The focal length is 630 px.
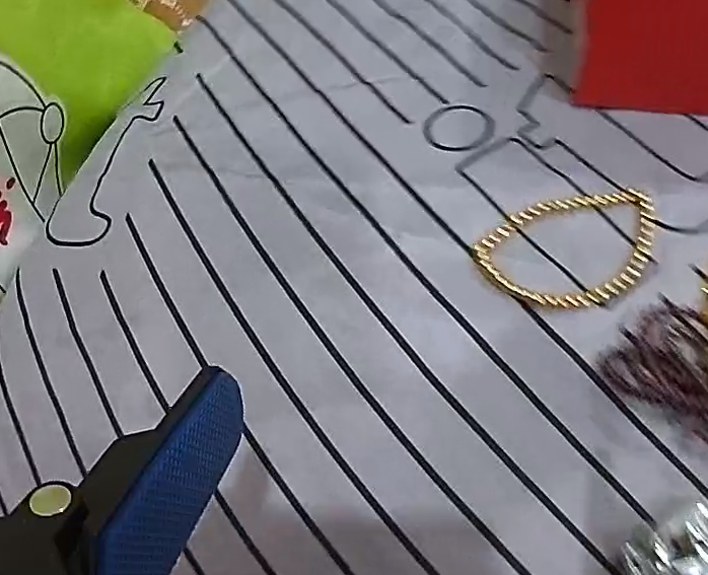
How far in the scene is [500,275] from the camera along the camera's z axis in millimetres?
201

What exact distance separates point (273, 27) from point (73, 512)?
10.15 inches

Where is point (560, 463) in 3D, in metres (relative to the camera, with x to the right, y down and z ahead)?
(0.058, 0.053, 0.170)

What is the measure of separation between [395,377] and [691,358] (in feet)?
0.31

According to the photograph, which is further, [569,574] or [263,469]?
[263,469]

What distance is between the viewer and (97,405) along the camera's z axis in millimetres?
200

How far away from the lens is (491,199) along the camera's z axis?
216 millimetres

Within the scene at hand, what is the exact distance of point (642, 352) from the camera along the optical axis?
0.588ft

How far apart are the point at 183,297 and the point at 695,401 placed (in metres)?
0.17

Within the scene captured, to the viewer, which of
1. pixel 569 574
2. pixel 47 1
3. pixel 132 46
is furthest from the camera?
pixel 132 46

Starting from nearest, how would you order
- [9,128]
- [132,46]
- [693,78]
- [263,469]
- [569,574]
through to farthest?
[569,574] → [263,469] → [693,78] → [9,128] → [132,46]

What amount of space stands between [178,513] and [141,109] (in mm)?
217

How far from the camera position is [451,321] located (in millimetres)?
197

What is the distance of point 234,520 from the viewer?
177mm

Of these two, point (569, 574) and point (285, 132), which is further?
point (285, 132)

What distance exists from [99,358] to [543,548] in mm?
155

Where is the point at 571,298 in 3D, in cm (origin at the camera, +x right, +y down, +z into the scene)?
(6.9, 0.5, 19.3)

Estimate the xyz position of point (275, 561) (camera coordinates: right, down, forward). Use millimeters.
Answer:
(-25, 80, 169)

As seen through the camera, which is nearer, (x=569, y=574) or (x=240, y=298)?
(x=569, y=574)

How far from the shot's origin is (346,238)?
0.713ft

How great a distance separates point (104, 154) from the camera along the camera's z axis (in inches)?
10.13

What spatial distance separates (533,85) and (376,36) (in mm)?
78

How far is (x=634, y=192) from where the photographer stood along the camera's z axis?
8.17 inches
